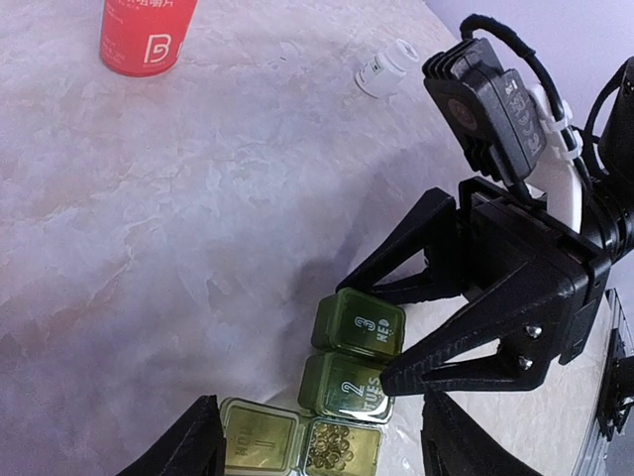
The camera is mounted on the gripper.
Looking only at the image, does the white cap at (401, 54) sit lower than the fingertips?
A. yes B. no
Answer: B. no
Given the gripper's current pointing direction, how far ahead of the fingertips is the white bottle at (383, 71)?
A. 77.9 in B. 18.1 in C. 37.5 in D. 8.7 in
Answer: D. 8.7 in
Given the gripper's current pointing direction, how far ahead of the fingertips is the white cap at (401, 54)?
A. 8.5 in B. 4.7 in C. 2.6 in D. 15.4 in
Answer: A. 8.5 in
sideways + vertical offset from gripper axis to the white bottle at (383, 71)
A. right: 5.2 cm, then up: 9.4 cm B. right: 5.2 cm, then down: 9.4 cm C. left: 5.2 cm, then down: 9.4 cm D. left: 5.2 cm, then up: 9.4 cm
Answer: A. right: 5.2 cm, then up: 9.4 cm
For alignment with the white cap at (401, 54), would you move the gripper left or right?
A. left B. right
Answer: B. right
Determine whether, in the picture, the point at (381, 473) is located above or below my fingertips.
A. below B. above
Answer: A. below
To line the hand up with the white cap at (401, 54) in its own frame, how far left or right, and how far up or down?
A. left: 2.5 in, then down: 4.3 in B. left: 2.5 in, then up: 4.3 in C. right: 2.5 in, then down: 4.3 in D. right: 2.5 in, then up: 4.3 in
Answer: D. right: 2.5 in, then up: 4.3 in
